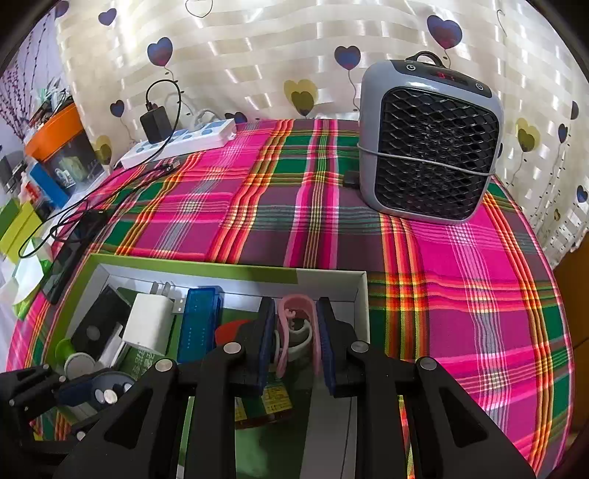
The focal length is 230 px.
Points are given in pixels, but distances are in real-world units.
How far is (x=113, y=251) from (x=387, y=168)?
0.285 meters

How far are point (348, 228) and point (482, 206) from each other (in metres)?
0.174

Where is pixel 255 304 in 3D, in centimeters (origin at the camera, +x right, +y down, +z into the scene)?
(-2.5, 3.8, 14.5)

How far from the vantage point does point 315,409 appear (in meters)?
0.101

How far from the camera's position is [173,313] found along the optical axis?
0.138m

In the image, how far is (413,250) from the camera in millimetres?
160

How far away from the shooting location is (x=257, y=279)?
0.132 m

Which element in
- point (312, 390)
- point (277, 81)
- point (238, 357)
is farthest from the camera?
point (277, 81)

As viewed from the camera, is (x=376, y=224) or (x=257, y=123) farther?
(x=257, y=123)

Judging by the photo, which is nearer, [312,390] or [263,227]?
[312,390]

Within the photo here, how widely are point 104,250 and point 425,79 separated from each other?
344 millimetres

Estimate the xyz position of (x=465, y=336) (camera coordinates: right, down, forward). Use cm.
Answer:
(11.7, 6.1, 11.1)

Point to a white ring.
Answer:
[300,341]

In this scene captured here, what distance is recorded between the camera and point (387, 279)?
5.87 inches

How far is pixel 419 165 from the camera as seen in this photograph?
0.138 m

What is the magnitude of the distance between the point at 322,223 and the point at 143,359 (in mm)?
181

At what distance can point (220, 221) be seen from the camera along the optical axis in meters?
0.206

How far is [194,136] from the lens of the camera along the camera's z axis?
0.316 m
